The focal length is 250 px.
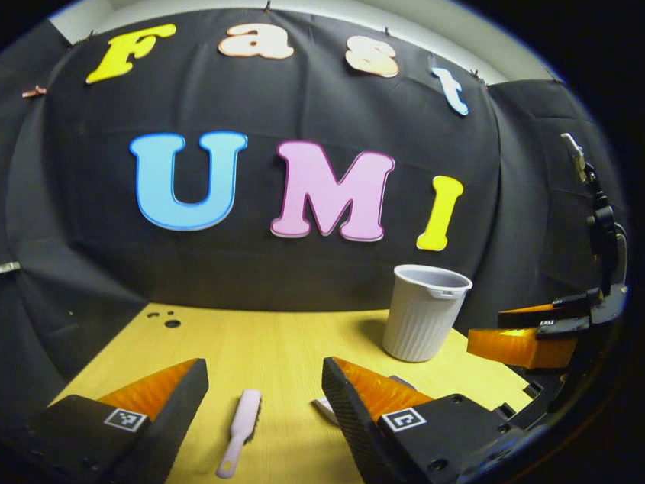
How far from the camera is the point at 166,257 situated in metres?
0.639

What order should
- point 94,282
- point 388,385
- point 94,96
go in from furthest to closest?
1. point 94,282
2. point 94,96
3. point 388,385

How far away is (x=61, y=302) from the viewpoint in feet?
1.478

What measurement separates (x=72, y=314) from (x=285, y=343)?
31.43 inches

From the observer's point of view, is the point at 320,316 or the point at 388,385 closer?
the point at 388,385

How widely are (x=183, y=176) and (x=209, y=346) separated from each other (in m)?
0.553

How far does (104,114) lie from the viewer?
0.421 m

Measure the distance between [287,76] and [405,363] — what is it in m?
0.970

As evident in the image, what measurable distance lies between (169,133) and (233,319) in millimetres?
708

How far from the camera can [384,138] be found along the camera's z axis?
69.0 centimetres

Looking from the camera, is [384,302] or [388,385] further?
[384,302]

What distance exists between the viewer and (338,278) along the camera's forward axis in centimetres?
81.1

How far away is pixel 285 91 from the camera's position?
566 millimetres

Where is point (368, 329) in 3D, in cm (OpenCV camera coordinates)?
(17.1, 33.1, 78.2)

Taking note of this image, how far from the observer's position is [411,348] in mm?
575

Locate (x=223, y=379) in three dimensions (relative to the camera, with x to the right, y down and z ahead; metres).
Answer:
(-0.207, 0.362, 0.442)

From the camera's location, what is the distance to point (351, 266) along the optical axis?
80.5cm

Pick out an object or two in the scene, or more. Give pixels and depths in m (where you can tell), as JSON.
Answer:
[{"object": "yellow desktop", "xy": [260, 340], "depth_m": 0.648}, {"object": "small pale pink broom", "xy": [240, 430], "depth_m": 0.267}, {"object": "dustpan", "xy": [324, 408]}, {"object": "grey ribbed garbage bin", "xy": [424, 311], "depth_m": 0.552}]
